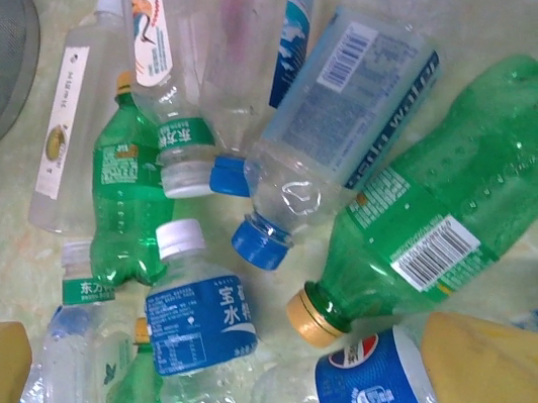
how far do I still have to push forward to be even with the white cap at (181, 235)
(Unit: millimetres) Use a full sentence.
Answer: Along the tool axis, the white cap at (181, 235) sits beyond the tool tip by 145 millimetres.
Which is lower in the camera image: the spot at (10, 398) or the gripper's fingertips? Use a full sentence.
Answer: The spot at (10, 398) is lower in the camera image.
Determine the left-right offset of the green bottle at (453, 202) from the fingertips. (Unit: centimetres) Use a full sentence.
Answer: Taken left-right from the claw, the green bottle at (453, 202) is located 9.2 centimetres to the right.
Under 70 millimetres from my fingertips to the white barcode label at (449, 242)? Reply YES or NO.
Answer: NO
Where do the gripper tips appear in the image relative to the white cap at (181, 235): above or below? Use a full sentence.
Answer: The gripper tips appear below the white cap at (181, 235) in the image.
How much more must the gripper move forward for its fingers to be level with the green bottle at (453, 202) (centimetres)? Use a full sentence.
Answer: Only counting the approach direction, the green bottle at (453, 202) is forward of the fingertip plane by 6.9 centimetres.
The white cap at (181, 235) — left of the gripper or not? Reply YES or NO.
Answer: YES
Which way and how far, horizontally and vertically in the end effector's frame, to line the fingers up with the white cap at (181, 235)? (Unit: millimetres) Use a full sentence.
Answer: The alignment correction needed for the white cap at (181, 235) in the end effector's frame is 25 millimetres to the left and 63 millimetres down.
